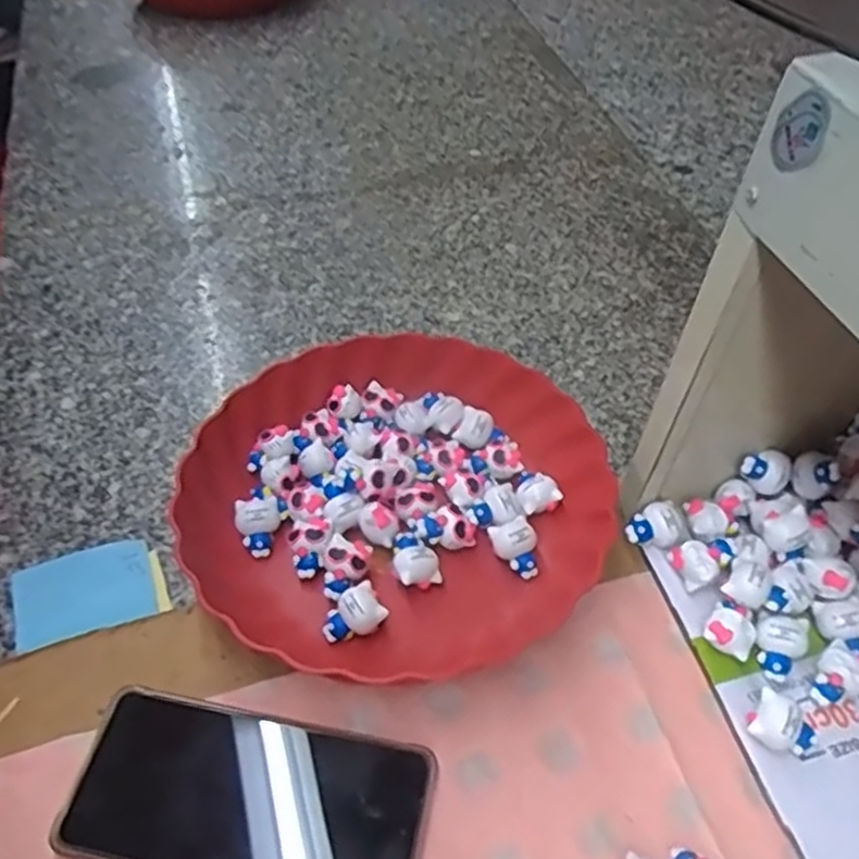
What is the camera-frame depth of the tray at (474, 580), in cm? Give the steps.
Opposite edges: (168, 514), (617, 514)
Physical span parallel to the image plane ≈ 27.4 cm
Span in the image = 617 − 168 = 449 px
Focal length ≈ 770 px
Depth = focal length × physical span ÷ span in the image = 770 × 27.4 ÷ 449 = 47.0 cm
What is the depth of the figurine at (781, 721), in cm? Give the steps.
Opposite edges: (749, 712), (813, 748)
Physical span parallel to the image plane ≈ 3.6 cm
Span in the image = √((813 − 749)² + (748 − 712)²) = 73 px
Depth = focal length × physical span ÷ span in the image = 770 × 3.6 ÷ 73 = 38.0 cm
